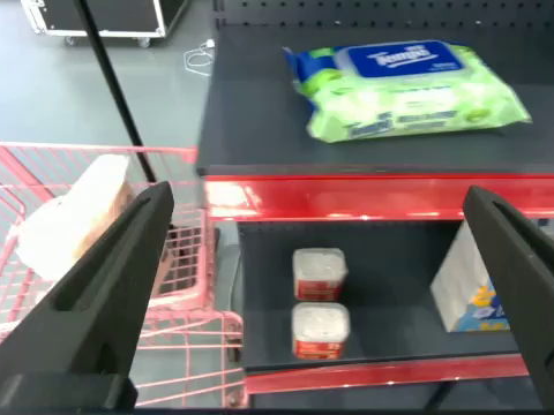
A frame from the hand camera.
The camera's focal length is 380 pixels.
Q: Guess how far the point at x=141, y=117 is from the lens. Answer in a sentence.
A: The camera is separated from the point at x=141, y=117 by 196.6 cm.
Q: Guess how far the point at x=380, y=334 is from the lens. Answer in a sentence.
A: The camera is separated from the point at x=380, y=334 by 65.8 cm.
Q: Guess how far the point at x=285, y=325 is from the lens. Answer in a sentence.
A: The camera is separated from the point at x=285, y=325 by 67.2 cm.
